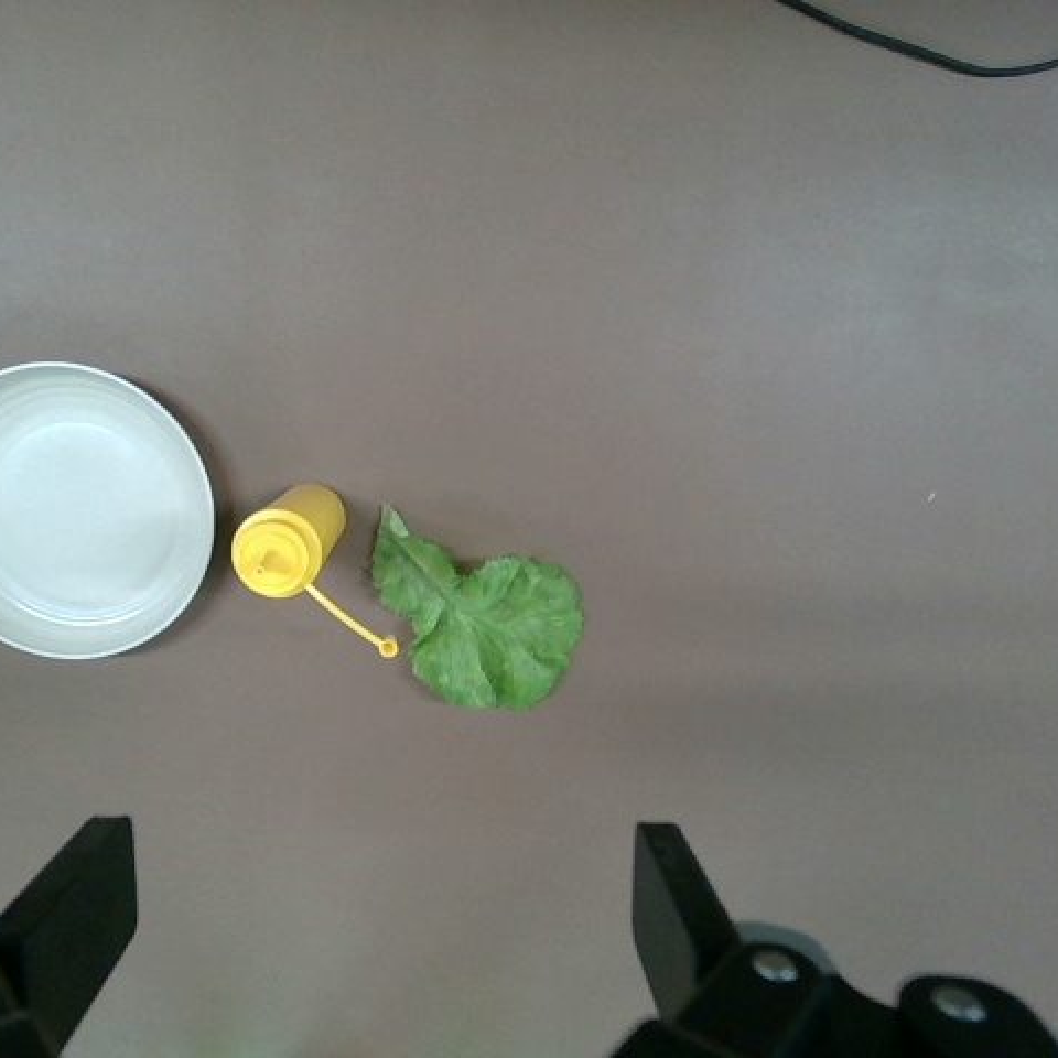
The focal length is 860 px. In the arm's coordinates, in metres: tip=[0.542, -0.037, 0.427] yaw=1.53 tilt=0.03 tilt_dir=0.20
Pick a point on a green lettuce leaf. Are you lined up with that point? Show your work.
Green lettuce leaf: at (499, 627)
Where the gripper would land: (421, 527)
Offset right in the image ~ 0.052 m
Offset up in the image ~ -0.067 m
Image right, in the arm's axes = (cos(yaw), sin(yaw)) = (cos(1.53), sin(1.53)) = (0.041, 0.999)
Image up, in the arm's axes = (-sin(yaw), cos(yaw)) = (-0.999, 0.041)
Move = offset right * image right + offset up * image up = 0.052 * (0.041, 0.999) + (-0.067) * (-0.999, 0.041) = (0.069, 0.049) m
Target = tip + move = (0.542, -0.037) + (0.069, 0.049) = (0.611, 0.012) m
Distance to move = sqrt(0.069**2 + 0.049**2) = 0.085 m
Lined up (within 0.02 m)? 0.085 >= 0.02, so no
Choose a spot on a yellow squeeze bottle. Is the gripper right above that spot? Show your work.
Yellow squeeze bottle: at (283, 545)
Where the gripper would land: (421, 527)
Offset right in the image ~ -0.068 m
Offset up in the image ~ 0.014 m (measured in the arm's xy plane; from this camera angle, the point appears below the landing spot)
Image right, in the arm's axes = (cos(yaw), sin(yaw)) = (cos(1.53), sin(1.53)) = (0.041, 0.999)
Image up, in the arm's axes = (-sin(yaw), cos(yaw)) = (-0.999, 0.041)
Move = offset right * image right + offset up * image up = -0.068 * (0.041, 0.999) + 0.014 * (-0.999, 0.041) = (-0.017, -0.067) m
Target = tip + move = (0.542, -0.037) + (-0.017, -0.067) = (0.525, -0.104) m
Distance to move = sqrt((-0.017)**2 + (-0.067)**2) = 0.069 m
Lined up (within 0.02 m)? 0.069 >= 0.02, so no
